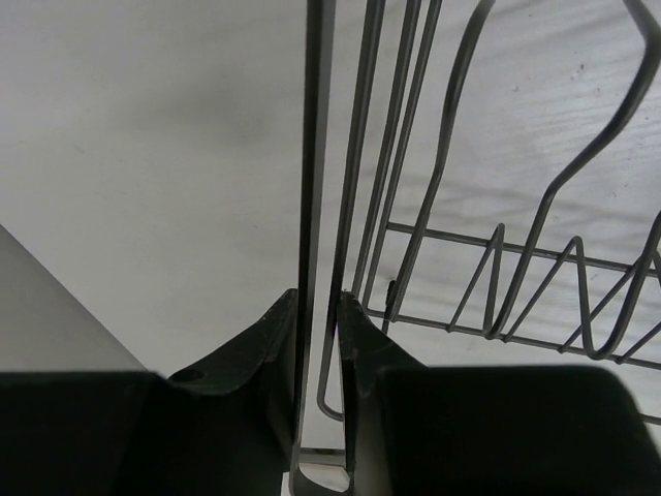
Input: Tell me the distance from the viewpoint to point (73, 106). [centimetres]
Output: 19.8 centimeters
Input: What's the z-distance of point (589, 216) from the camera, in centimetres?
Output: 18.2 centimeters
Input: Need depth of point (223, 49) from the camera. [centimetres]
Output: 16.6 centimeters
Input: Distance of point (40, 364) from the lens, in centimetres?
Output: 36.6 centimeters
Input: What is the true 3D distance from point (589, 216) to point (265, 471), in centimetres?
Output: 17.8 centimeters
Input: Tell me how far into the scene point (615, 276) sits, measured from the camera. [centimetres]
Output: 20.2 centimeters
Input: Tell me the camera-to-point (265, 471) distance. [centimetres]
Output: 7.2 centimeters
